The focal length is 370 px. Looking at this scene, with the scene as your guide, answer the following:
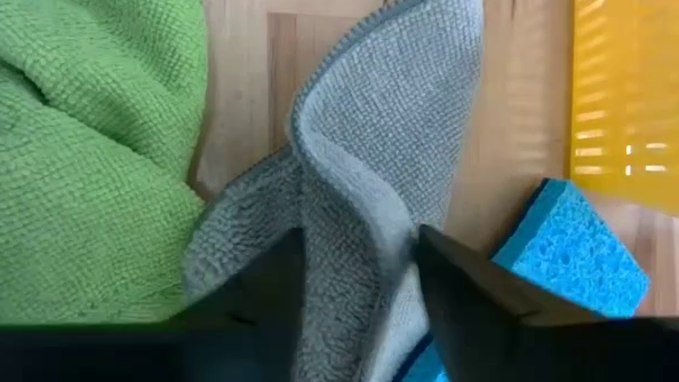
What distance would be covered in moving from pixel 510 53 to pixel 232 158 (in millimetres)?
118

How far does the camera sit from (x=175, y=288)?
11.3 centimetres

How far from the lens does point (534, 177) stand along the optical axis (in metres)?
0.156

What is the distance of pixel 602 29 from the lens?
13.8 centimetres

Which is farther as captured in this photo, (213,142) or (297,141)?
(213,142)

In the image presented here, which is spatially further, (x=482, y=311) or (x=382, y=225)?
(x=382, y=225)

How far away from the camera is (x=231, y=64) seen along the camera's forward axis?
0.420 feet

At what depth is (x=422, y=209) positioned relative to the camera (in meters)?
0.121

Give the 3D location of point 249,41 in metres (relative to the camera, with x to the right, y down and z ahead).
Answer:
(-0.032, -0.052, 0.129)

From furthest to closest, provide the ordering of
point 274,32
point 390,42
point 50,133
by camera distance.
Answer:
point 274,32
point 390,42
point 50,133

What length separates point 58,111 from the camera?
0.303 feet

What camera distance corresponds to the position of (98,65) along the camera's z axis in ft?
0.319

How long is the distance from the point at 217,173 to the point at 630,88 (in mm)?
144

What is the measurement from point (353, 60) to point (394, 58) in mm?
13

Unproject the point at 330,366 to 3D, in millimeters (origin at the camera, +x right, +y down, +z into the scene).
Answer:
(-3, 50, 108)

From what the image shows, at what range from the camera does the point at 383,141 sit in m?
0.115

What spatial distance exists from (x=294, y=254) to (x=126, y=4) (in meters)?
0.090

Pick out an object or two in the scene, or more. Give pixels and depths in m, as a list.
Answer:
- grey cloth (361, 198): 0.098 m
- blue sponge (568, 249): 0.138 m
